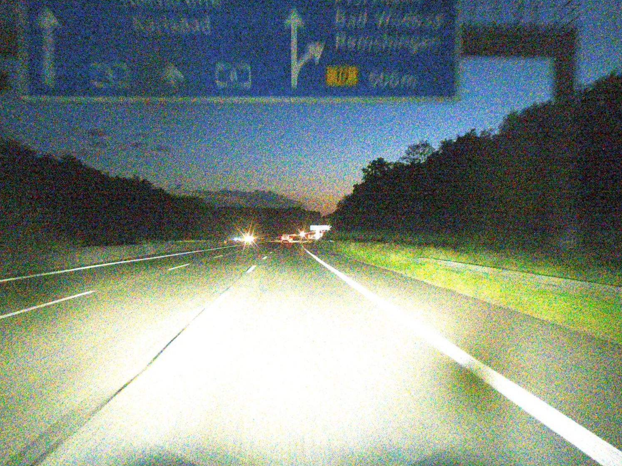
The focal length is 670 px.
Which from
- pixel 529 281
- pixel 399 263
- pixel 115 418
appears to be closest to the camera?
pixel 115 418

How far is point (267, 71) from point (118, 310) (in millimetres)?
9933

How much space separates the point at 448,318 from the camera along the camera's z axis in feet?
43.3

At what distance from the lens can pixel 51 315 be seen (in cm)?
1249

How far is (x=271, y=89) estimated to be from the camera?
20825 mm

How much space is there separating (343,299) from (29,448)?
12603 mm

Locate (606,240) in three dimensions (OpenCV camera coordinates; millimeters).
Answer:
(8462, 222, 19481)

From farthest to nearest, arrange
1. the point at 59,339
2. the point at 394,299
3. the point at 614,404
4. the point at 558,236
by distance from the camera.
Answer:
the point at 558,236, the point at 394,299, the point at 59,339, the point at 614,404

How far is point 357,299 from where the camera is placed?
1706cm

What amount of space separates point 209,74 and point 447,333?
12599mm

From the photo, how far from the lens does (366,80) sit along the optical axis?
20.9 m

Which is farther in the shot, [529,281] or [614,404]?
[529,281]

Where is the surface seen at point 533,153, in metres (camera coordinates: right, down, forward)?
(9.11, -3.09, 27.74)

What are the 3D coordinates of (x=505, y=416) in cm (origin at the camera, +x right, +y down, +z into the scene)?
(171, 153, 595)

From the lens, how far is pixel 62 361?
26.2ft

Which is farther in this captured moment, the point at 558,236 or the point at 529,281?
the point at 558,236

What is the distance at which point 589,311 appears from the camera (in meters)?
11.7

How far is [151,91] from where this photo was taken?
20658 millimetres

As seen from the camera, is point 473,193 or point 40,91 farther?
point 473,193

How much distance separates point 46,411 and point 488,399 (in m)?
4.08

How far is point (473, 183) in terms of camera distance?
3630cm

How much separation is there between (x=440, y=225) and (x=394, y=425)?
131ft

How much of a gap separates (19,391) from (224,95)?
1530 centimetres
